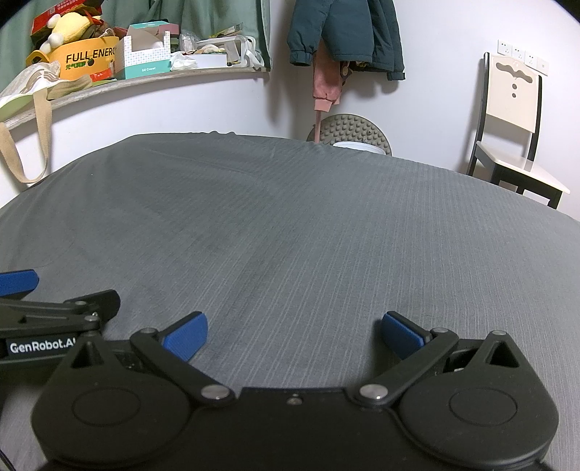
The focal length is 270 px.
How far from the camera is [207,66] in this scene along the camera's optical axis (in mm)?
700

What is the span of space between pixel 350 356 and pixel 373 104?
1.40 meters

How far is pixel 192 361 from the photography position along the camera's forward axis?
0.12 meters

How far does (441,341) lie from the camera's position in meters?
0.08

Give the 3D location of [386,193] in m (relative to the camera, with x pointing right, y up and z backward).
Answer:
(0.096, 0.061, -0.271)

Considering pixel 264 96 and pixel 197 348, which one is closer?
pixel 197 348

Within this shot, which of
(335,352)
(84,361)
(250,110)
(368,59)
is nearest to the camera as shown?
(84,361)

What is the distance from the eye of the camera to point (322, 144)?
393 millimetres

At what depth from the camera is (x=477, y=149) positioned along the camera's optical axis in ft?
3.15

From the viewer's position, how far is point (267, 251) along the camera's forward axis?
0.20 m

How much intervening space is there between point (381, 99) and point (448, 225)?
1243 mm

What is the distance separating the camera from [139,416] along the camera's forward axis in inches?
1.62

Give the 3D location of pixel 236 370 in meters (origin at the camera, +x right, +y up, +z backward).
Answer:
(-0.029, -0.058, -0.123)

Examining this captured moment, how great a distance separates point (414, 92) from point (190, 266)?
1387 millimetres

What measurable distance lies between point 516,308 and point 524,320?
12 millimetres

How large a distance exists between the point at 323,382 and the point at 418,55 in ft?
4.76

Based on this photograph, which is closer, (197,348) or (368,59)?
(197,348)

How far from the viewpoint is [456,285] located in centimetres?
16.8

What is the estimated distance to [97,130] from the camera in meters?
0.45

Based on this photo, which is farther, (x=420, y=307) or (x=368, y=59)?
(x=368, y=59)

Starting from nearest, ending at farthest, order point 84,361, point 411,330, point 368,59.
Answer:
point 84,361, point 411,330, point 368,59

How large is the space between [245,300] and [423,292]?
0.375ft

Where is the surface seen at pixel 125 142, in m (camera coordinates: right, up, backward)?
(-0.371, 0.239, -0.475)
